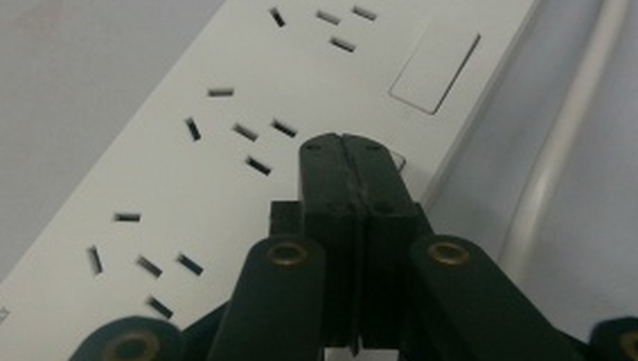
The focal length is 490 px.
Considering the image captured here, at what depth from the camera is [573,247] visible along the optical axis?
14.1 cm

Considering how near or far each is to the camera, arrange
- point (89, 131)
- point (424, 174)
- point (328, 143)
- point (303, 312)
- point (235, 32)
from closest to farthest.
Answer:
point (303, 312) → point (328, 143) → point (424, 174) → point (235, 32) → point (89, 131)

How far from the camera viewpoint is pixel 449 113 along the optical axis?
133 mm

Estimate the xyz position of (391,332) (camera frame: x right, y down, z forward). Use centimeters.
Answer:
(1.1, 2.4, 8.0)

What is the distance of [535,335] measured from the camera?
0.058 metres

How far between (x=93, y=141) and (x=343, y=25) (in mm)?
98

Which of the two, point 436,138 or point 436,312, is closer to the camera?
point 436,312

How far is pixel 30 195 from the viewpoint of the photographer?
16.8 cm

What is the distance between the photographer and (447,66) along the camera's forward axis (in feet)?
0.451

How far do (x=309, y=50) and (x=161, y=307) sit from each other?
8.3cm

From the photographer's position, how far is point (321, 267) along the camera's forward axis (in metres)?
0.070

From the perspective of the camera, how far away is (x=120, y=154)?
0.461 ft

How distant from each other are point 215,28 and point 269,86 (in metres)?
0.030

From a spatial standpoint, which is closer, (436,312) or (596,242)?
(436,312)

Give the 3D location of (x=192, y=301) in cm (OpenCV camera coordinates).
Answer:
(-3.2, 3.0, 12.4)

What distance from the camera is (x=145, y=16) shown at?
0.189 m

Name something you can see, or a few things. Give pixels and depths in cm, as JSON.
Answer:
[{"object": "power strip", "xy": [271, 136], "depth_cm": 13.7}]

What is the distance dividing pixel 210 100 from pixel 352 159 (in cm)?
6.6
